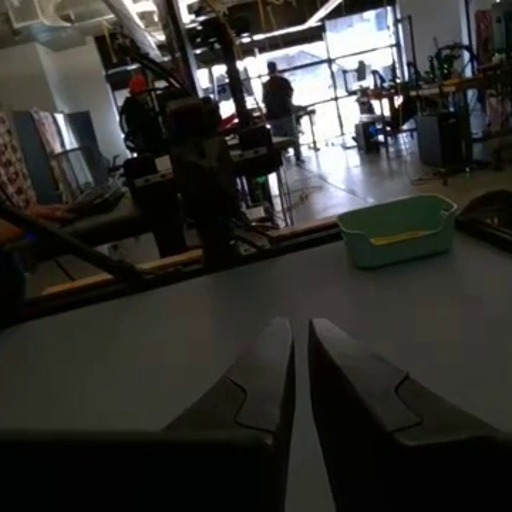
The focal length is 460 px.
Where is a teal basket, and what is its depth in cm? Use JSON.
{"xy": [390, 221], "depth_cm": 70.9}
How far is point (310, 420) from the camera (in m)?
0.37
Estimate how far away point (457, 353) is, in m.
0.41
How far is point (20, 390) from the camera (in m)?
0.53
